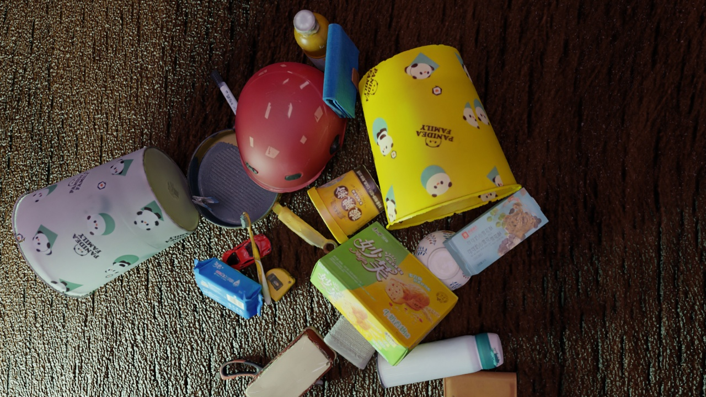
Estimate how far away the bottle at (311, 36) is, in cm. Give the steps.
Opposite edges: (322, 15), (316, 67)
Actual span across the line of sight ≈ 9.4 cm
Span in pixels = √((322 − 316)² + (67 − 15)²) = 52 px
Focal length ≈ 510 px
Distance from the camera = focal length × actual span ÷ span in pixels = 510 × 9.4 ÷ 52 = 92.2 cm
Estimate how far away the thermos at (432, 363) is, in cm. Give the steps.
Opposite edges: (377, 372), (502, 347)
Actual span across the line of sight ≈ 23.0 cm
Span in pixels = √((502 − 377)² + (372 − 347)²) = 127 px
Distance from the camera = focal length × actual span ÷ span in pixels = 510 × 23.0 ÷ 127 = 92.4 cm
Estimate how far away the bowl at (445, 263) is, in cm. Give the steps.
Opposite edges: (430, 232), (451, 290)
Actual span across the line of sight ≈ 11.2 cm
Span in pixels = √((451 − 430)² + (290 − 232)²) = 62 px
Distance from the camera = focal length × actual span ÷ span in pixels = 510 × 11.2 ÷ 62 = 92.1 cm
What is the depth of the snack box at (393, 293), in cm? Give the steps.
Opposite edges: (337, 246), (426, 335)
Actual span across the line of sight ≈ 21.9 cm
Span in pixels = √((426 − 337)² + (335 − 246)²) = 126 px
Distance from the camera = focal length × actual span ÷ span in pixels = 510 × 21.9 ÷ 126 = 88.6 cm
